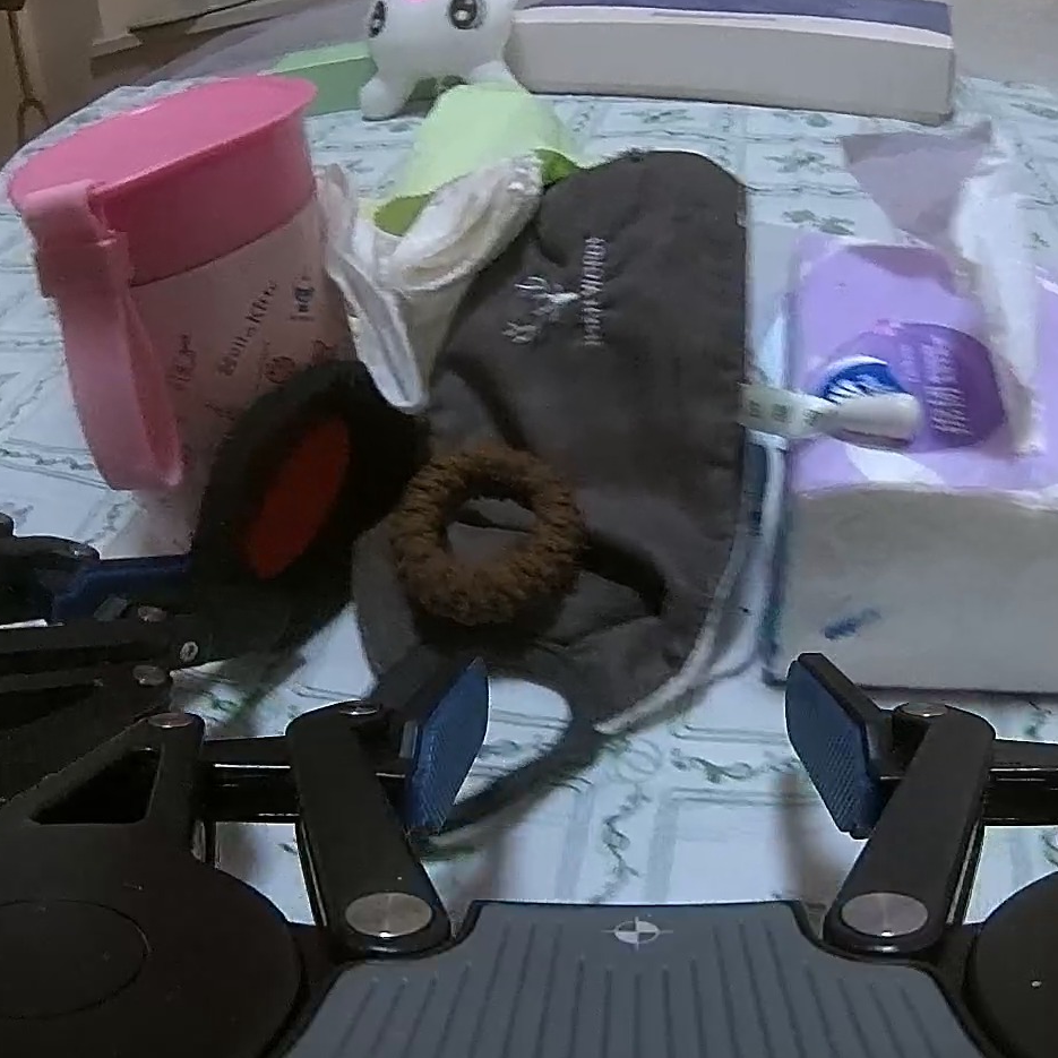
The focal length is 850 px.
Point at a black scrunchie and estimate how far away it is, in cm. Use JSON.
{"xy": [489, 592], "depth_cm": 19.8}
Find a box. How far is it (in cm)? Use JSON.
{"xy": [784, 45], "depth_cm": 54.7}
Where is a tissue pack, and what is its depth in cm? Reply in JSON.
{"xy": [948, 561], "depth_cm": 17.4}
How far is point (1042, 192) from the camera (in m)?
0.447
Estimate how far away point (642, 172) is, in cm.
23.7
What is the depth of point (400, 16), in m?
0.548
